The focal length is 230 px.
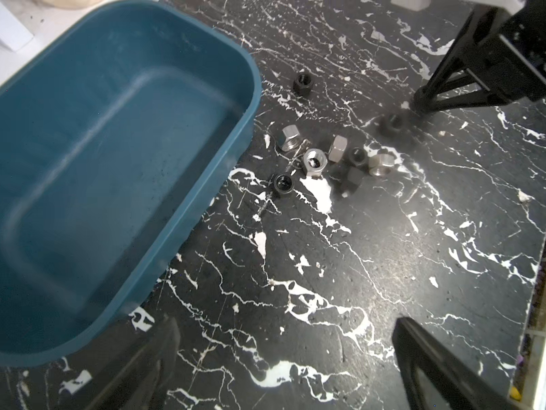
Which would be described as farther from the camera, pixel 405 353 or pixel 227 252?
pixel 227 252

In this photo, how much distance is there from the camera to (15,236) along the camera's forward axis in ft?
0.697

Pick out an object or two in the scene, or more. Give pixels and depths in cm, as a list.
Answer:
- storage box (72,177): 22.7 cm
- desktop (356,267): 20.9 cm

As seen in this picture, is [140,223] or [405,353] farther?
[140,223]

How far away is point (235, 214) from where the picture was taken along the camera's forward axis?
22.1 cm

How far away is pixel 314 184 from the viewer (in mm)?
229

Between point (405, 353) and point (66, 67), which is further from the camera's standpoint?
point (66, 67)

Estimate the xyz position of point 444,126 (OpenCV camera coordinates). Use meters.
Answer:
(0.197, -0.084, 0.247)

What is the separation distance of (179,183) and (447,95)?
0.304 meters

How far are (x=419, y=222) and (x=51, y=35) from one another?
1.404 ft

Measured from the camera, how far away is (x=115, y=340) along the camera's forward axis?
19.4 cm

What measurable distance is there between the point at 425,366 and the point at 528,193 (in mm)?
274

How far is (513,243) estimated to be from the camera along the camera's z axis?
0.705 ft

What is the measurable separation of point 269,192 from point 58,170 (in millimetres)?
196

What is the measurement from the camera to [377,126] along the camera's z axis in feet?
0.812

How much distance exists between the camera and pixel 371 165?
219 mm

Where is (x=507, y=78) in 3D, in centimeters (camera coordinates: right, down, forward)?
(19.7, -9.9, 17.7)

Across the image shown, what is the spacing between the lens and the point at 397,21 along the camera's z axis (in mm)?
287
